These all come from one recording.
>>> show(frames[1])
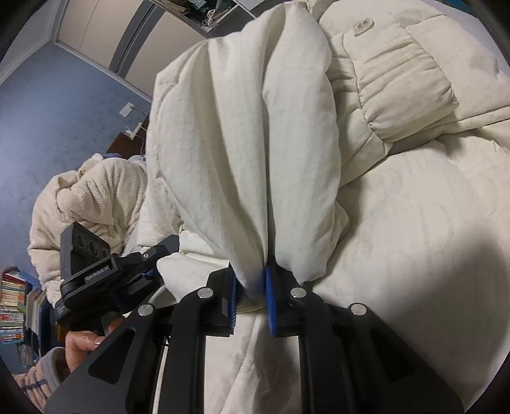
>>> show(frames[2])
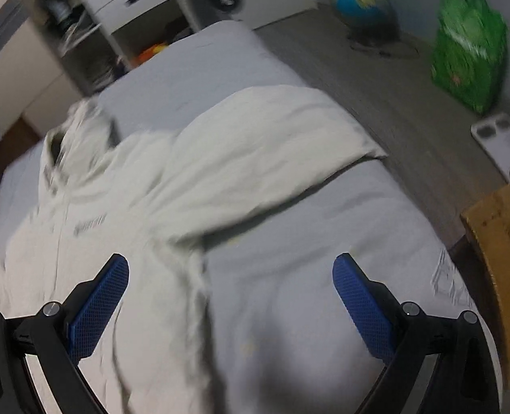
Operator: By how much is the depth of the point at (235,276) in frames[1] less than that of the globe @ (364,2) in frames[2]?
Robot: 68.3 cm.
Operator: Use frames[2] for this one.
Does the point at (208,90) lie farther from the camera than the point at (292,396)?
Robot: Yes.
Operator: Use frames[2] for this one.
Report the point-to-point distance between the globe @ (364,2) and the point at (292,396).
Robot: Approx. 135.6 cm.
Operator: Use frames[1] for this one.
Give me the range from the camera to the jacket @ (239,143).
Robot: Approx. 8.4 cm.
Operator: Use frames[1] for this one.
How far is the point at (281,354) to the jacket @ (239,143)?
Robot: Approx. 10.6 cm.
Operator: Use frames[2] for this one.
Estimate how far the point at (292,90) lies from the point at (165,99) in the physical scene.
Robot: Approx. 33.2 cm.
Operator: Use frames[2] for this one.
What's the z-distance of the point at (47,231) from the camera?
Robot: Approx. 35.7 cm.
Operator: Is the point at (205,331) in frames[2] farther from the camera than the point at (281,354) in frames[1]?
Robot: Yes.
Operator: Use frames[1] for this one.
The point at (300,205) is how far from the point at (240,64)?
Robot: Approx. 7.1 cm.
